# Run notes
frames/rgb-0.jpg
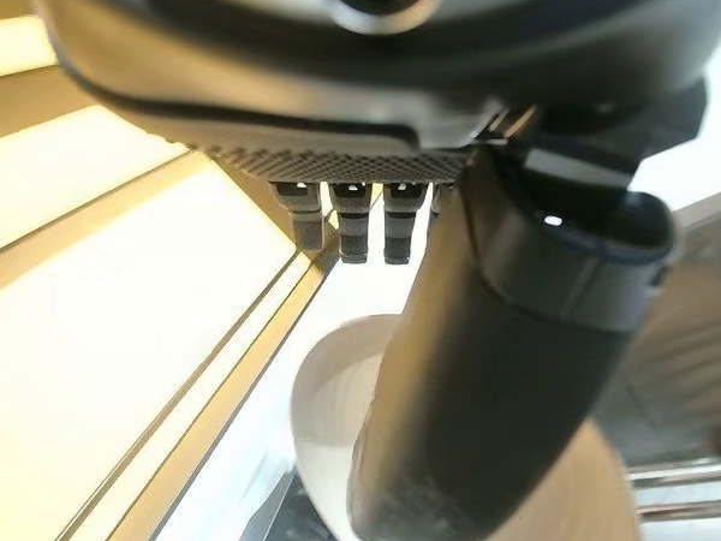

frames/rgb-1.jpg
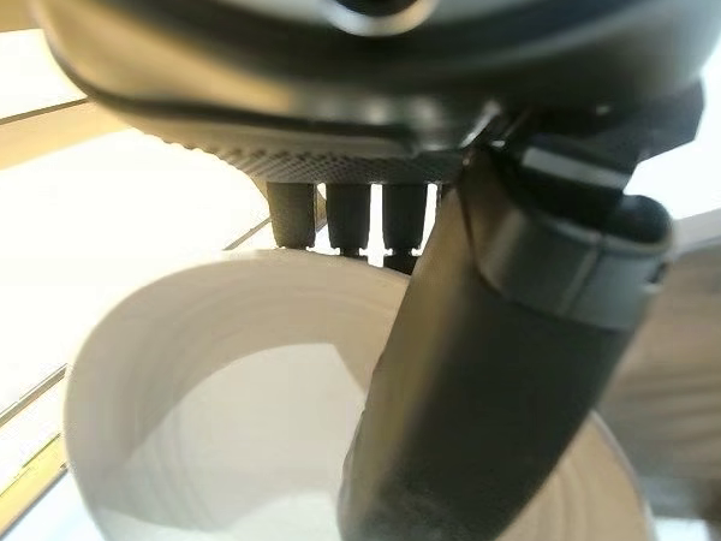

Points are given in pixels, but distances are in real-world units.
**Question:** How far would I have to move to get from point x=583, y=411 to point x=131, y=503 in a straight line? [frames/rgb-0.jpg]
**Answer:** Approximately 0.570 meters

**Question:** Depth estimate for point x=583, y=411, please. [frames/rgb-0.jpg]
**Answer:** Approximately 0.062 meters

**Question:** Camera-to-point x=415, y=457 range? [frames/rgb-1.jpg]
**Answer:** Approximately 0.071 meters

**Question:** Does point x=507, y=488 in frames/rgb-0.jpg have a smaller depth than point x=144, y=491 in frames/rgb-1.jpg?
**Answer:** Yes

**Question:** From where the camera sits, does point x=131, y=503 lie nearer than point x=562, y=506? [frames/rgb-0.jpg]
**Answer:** No

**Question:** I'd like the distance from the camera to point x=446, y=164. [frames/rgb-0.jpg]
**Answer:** Approximately 0.073 meters

